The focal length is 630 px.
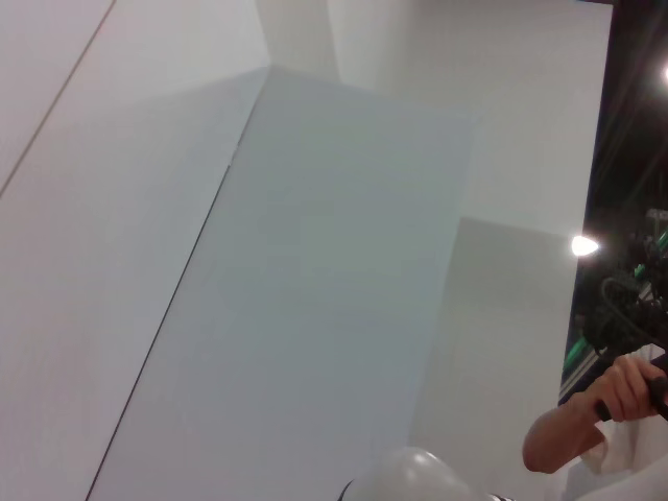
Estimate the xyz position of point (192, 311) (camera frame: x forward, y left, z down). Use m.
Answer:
(0.984, 0.208, 0.090)

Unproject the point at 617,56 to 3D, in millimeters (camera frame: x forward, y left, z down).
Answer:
(3748, -1692, -1149)

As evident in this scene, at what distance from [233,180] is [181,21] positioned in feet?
0.947

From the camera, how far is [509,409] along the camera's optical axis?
1823mm

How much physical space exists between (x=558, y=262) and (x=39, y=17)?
1746 millimetres

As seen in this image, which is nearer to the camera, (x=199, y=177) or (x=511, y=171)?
(x=199, y=177)

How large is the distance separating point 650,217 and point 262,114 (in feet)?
13.983

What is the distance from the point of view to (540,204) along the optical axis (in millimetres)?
2129

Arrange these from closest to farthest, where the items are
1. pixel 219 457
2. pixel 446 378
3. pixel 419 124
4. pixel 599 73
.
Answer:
1. pixel 219 457
2. pixel 419 124
3. pixel 446 378
4. pixel 599 73

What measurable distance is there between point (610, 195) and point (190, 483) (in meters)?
4.694

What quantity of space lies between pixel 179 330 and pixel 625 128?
13.112 feet

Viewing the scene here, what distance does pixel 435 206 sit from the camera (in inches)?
42.05

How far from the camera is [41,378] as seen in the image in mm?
719

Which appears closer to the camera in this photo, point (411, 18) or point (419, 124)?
point (419, 124)

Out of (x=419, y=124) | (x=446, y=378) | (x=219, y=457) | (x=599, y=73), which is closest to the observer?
(x=219, y=457)

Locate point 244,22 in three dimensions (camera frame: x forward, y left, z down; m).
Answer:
(1.085, 0.140, -0.392)

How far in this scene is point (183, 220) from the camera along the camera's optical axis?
38.76 inches

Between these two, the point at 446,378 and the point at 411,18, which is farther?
the point at 411,18

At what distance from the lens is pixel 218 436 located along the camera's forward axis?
895mm

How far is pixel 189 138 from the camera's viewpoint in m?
0.958

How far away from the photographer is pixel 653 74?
3747mm

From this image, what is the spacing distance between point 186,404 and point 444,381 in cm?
111.4

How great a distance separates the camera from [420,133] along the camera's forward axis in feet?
3.739
